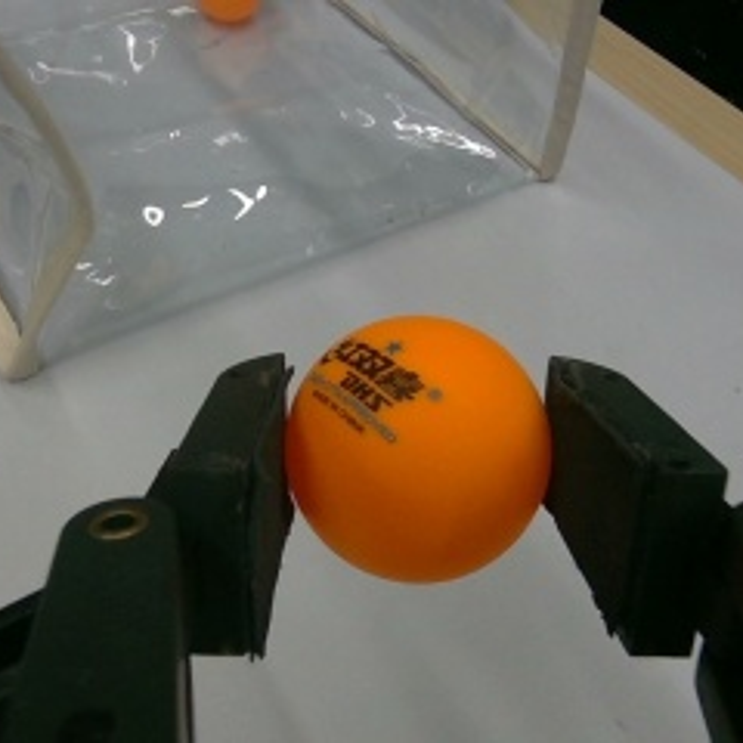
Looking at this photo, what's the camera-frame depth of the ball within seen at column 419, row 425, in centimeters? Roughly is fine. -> It's roughly 7 cm from the lens.
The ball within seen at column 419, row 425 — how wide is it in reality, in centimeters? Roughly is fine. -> I'd estimate 3 cm.
